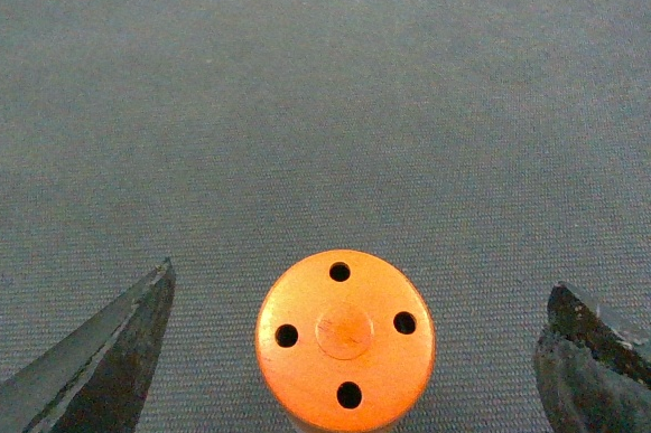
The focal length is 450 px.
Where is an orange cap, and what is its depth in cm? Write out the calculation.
Position in the image: (345, 340)
Opposite edges: (257, 345), (434, 342)
Apparent size = sqrt((434 - 257)^2 + (345 - 342)^2) = 177 px
Actual size: about 4.2 cm
Distance from the camera = focal length * actual size / apparent size = 450 * 4.2 / 177 = 10.7 cm
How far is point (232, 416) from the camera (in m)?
0.17
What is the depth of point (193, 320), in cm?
19.7
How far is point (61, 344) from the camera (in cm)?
7.6
